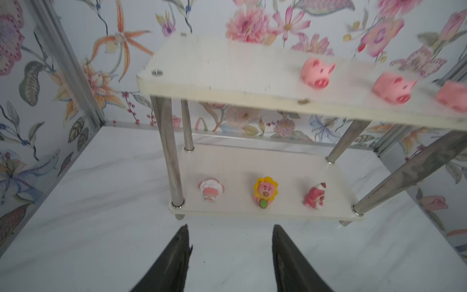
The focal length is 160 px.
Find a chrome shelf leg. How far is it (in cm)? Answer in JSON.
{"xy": [359, 125], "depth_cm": 43.3}
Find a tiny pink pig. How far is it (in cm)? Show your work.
Location: (317, 70)
Edges: (302, 67), (329, 78)
Span in pixels = √((329 − 302)² + (78 − 67)²) = 29 px
True span ≈ 3.8 cm
Depth = focal length × true span / span in pixels = 160 × 3.8 / 29 = 21.0 cm
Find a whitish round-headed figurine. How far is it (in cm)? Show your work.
Location: (211, 187)
Edges: (203, 181), (217, 196)
Span in pixels = √((217 − 203)² + (196 − 181)²) = 21 px
True span ≈ 4.5 cm
Depth = focal length × true span / span in pixels = 160 × 4.5 / 21 = 34.3 cm
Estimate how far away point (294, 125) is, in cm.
69.1
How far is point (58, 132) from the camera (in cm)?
48.3
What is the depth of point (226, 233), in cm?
40.8
